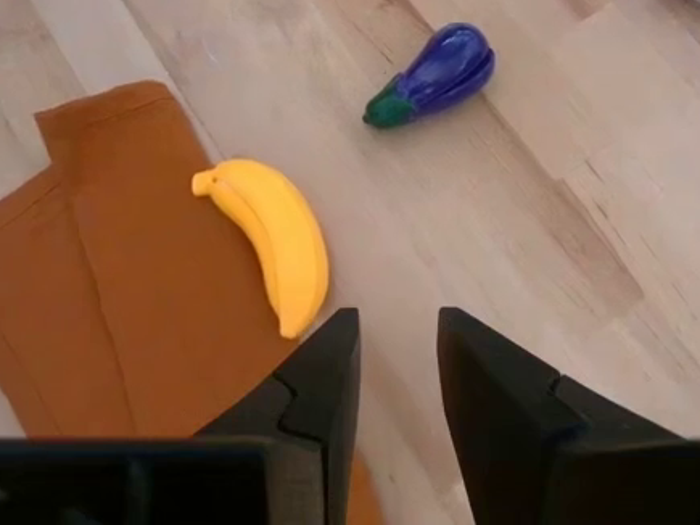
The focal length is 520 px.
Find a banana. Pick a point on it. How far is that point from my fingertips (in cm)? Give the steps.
Where the fingertips would meet: pixel (408, 327), depth ≈ 10.9 cm
Banana: pixel (275, 247), depth ≈ 25.1 cm
Ahead = object depth - fingertip depth = 25.1 - 10.9 = 14.2 cm
Right of the fingertips ≈ -5.0 cm
Down from the fingertips ≈ -1.4 cm
Total distance = √(ahead² + right² + down²) = √(14.2² + (-5.0)² + (-1.4)²) = 15.1 cm
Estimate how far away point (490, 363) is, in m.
0.079
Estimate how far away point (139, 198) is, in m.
0.278
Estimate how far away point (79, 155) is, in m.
0.278
